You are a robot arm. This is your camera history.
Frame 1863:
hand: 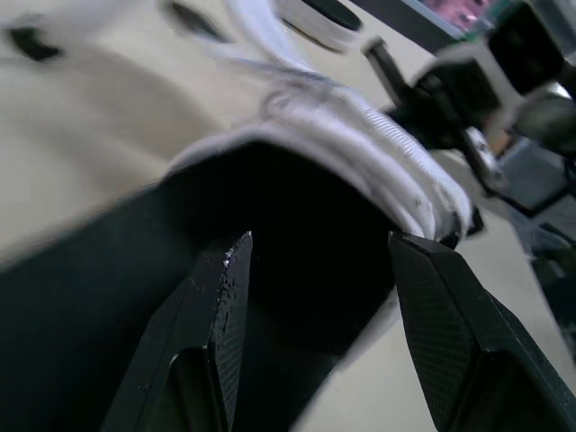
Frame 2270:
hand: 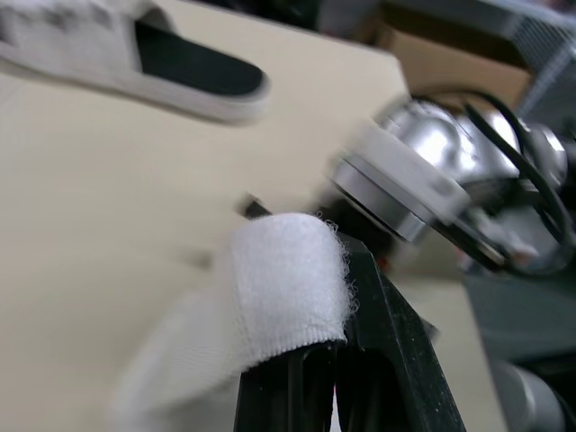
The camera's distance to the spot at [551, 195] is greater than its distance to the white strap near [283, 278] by 117 mm.
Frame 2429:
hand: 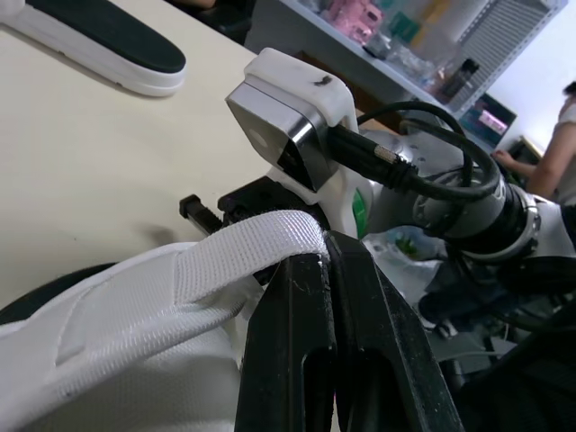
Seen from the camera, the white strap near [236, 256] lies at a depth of 79 mm.
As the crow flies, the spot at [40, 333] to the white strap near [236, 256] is 50 mm.
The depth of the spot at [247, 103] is 127 mm.
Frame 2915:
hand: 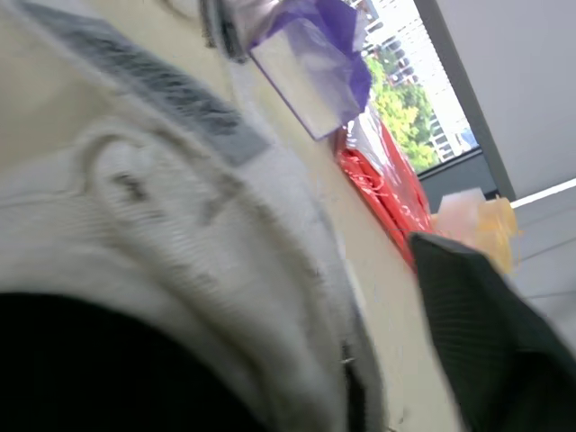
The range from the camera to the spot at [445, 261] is 75 mm.
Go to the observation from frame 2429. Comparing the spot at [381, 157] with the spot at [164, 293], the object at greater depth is the spot at [381, 157].
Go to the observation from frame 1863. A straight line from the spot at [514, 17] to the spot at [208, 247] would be 168 mm long.
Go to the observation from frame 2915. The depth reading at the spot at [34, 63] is 82 mm.
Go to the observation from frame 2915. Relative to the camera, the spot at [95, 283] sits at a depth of 59 mm.
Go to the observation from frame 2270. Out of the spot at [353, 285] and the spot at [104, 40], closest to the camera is the spot at [353, 285].
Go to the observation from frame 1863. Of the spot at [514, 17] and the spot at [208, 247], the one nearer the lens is the spot at [208, 247].
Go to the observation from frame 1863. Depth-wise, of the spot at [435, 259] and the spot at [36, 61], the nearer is the spot at [435, 259].
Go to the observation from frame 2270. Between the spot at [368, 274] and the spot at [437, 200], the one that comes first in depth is the spot at [368, 274].
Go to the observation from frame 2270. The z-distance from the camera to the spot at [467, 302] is 257 mm.
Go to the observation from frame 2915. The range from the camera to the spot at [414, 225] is 328 mm.
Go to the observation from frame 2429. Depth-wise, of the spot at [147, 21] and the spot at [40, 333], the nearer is the spot at [40, 333].
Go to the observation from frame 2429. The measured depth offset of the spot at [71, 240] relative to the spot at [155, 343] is 106 mm.
